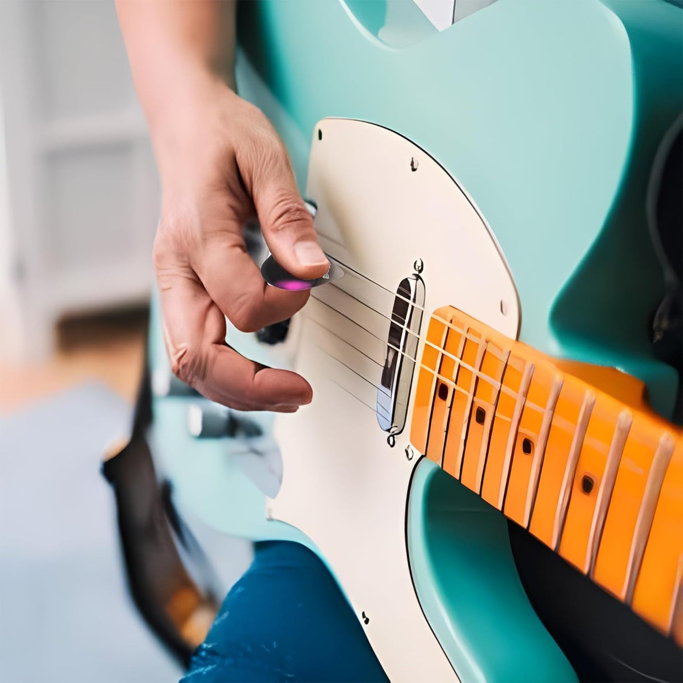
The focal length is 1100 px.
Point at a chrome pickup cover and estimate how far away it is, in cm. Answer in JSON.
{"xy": [401, 355], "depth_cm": 52.4}
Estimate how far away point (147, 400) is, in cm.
74.0
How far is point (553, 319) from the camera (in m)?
0.451
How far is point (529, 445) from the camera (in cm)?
44.9
